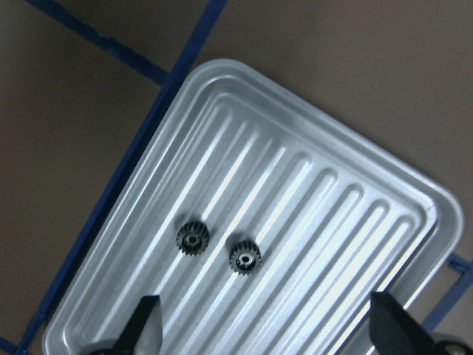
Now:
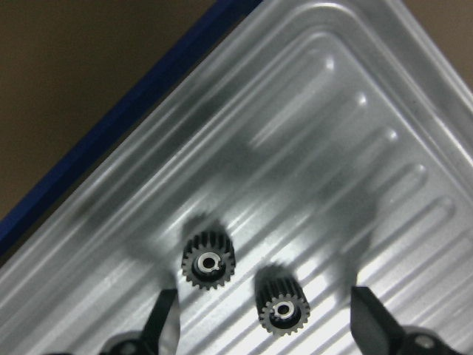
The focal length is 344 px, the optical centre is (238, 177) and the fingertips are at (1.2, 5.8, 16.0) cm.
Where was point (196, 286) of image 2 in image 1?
[188, 254]
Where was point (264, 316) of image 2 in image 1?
[232, 262]
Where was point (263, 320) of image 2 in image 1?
[231, 264]
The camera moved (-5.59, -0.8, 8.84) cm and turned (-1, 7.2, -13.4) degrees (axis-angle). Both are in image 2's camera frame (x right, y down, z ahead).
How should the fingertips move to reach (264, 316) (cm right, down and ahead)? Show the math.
In image 1: (232, 262)
Lens distortion: small
With the camera's turn undone = (232, 262) rotated by (1, -7.2, 13.4) degrees = (170, 248)
Parallax in x = 170 - 264 = -94 px
Pixels from centre = 170 - 238 = -68 px
Depth = (focal length * move right - pixels from centre * move ahead) / parallax = (344 * (-5.59) - (-68) * 8.84) / (-94) = (-1922.96 - (-601.12)) / (-94) = -1321.84 / (-94) = 14.1 cm
Right of the camera = (x - centre x) * depth / focal length = (264 - 238) * 14.1 / 344 = 1.1 cm
Down from the camera = (y - centre y) * depth / focal length = (316 - 177) * 14.1 / 344 = 5.7 cm
Offset = (right, down, depth) - fingertips = (1.1, 5.7, 14.1) - (1.2, 5.8, 16.0) = (-0.1, -0.1, -1.9) cm
Between the fingers? yes
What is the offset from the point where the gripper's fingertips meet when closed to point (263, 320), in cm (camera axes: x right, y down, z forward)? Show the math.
In image 1: (231, 264)
Lens distortion: small
With the camera's turn undone = (231, 264) rotated by (1, -7.2, 13.4) degrees = (168, 250)
Parallax in x = 168 - 263 = -95 px
Pixels from centre = 168 - 238 = -70 px
Depth = (focal length * move right - pixels from centre * move ahead) / parallax = (344 * (-5.59) - (-70) * 8.84) / (-95) = (-1922.96 - (-618.8)) / (-95) = -1304.16 / (-95) = 13.7 cm
Right of the camera = (x - centre x) * depth / focal length = (263 - 238) * 13.7 / 344 = 1.0 cm
Down from the camera = (y - centre y) * depth / focal length = (320 - 177) * 13.7 / 344 = 5.7 cm
Offset = (right, down, depth) - fingertips = (1.0, 5.7, 13.7) - (1.2, 5.8, 16.0) = (-0.2, -0.1, -2.3) cm
Between the fingers? yes
